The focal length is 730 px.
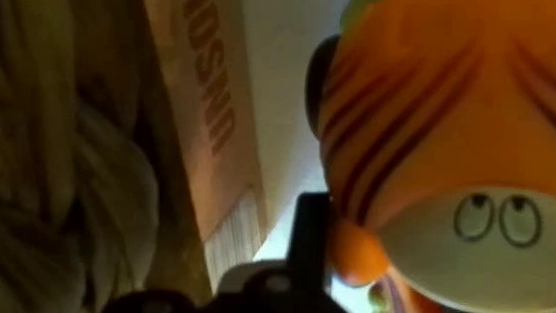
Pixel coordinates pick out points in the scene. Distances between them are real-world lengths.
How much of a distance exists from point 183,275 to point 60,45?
0.207ft

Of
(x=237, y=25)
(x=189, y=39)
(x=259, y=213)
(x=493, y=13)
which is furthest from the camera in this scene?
(x=259, y=213)

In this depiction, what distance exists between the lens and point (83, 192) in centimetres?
12.4

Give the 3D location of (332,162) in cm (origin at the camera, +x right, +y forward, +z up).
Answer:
(1.1, 14.9, -0.1)

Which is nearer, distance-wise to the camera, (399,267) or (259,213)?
(399,267)

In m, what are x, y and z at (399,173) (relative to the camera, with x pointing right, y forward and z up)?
(0.023, 0.138, -0.003)

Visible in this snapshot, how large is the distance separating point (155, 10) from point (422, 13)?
0.058 m

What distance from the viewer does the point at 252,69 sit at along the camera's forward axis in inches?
8.19

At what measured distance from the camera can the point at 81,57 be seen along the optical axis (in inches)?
4.66

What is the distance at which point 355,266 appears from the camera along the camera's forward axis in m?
0.149

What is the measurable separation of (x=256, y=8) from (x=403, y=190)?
8.2 cm

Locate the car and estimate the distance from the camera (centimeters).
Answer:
(515, 93), 12.8 centimeters

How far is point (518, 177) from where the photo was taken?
0.128 metres

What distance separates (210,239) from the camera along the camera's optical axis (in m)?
0.197

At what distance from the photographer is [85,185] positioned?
4.87 inches

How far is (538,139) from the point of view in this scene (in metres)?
0.127

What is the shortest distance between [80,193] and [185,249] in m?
0.037

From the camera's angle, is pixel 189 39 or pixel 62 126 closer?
pixel 62 126
